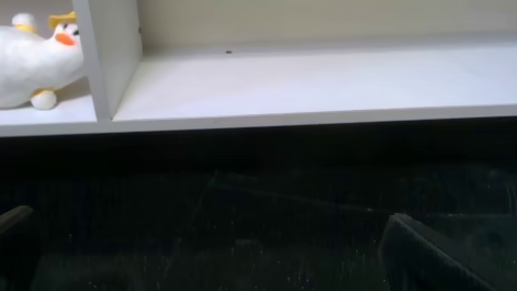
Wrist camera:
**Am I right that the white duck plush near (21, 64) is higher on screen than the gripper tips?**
Yes.

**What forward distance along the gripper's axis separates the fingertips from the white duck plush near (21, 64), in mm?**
220 millimetres in the pointing direction.

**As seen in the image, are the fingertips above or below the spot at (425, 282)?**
In the image, the fingertips are above the spot at (425, 282).

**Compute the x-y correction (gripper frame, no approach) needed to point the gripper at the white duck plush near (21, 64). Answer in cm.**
You'd move 17.2 centimetres left and 4.4 centimetres down.

